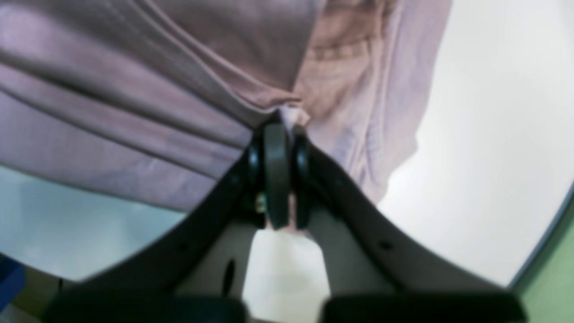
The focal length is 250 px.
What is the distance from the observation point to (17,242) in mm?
111

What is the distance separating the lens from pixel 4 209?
10.6 cm

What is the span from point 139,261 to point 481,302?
64 mm

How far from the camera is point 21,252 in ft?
0.37

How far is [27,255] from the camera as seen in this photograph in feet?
0.37

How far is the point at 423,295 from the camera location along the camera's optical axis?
39mm

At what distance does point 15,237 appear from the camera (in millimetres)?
110

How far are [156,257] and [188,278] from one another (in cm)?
1.0

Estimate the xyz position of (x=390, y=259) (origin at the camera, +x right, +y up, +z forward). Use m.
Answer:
(0.023, -0.022, 0.055)

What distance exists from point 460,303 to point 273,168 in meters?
0.06

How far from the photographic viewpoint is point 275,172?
9.0 cm

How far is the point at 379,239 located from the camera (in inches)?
2.39

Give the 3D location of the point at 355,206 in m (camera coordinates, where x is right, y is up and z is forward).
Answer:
(0.020, -0.013, 0.072)

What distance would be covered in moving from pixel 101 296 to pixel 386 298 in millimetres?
45

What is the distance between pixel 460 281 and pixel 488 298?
1.2 cm

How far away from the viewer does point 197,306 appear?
0.121 feet

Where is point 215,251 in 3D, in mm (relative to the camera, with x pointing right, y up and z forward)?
(-18, -22, 61)

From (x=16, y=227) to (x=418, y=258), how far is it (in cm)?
16.2
